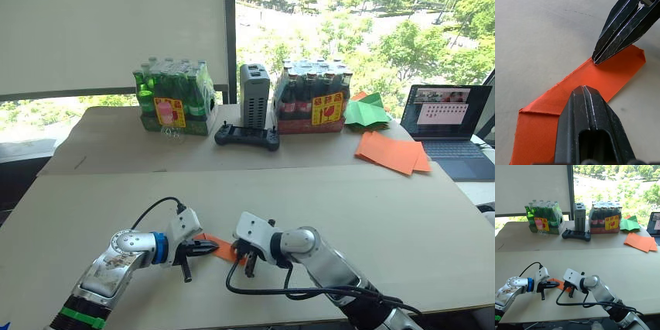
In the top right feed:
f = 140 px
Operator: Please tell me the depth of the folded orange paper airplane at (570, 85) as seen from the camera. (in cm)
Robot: 10.4 centimetres.
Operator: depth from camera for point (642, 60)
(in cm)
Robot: 13.1 centimetres.
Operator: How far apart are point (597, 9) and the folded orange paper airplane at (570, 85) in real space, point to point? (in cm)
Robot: 10.9 centimetres.
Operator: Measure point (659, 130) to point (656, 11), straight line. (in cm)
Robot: 8.6 centimetres.
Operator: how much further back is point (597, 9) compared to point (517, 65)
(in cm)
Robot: 4.8 centimetres.
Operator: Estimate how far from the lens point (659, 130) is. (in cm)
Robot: 10.2 centimetres.
